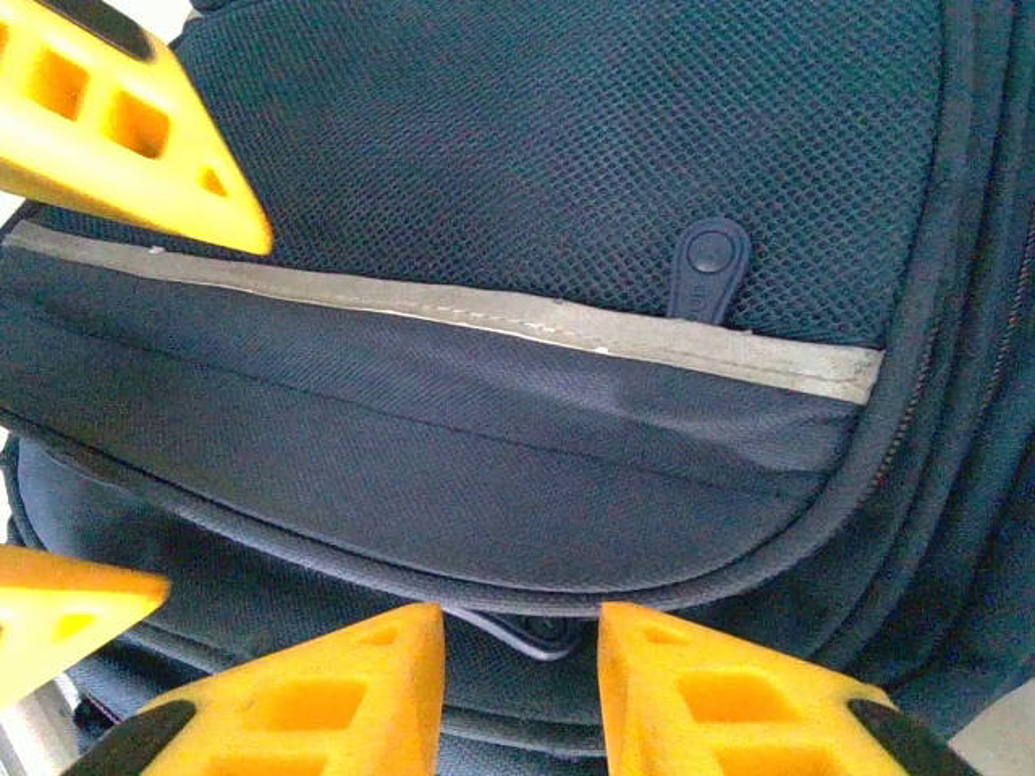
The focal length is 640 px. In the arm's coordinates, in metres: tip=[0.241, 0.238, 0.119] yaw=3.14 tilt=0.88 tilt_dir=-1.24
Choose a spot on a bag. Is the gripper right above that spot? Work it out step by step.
Bag: at (497, 392)
Where the gripper would land: (558, 635)
Error right in the picture ≈ -0.009 m
Error up in the picture ≈ 0.044 m
Picture right, in the arm's axes = (cos(yaw), sin(yaw)) = (cos(3.14), sin(3.14)) = (-1.000, 0.002)
Picture up, in the arm's axes = (-sin(yaw), cos(yaw)) = (-0.002, -1.000)
Move = error right × picture right + error up × picture up = -0.009 × (-1.000, 0.002) + 0.044 × (-0.002, -1.000) = (0.009, -0.044) m
New position = tip + move = (0.241, 0.238) + (0.009, -0.044) = (0.250, 0.194) m
Distance to move = √(0.009² + (-0.044)²) = 0.045 m
Lined up (within 0.02 m)? 0.045 ≥ 0.02, so no
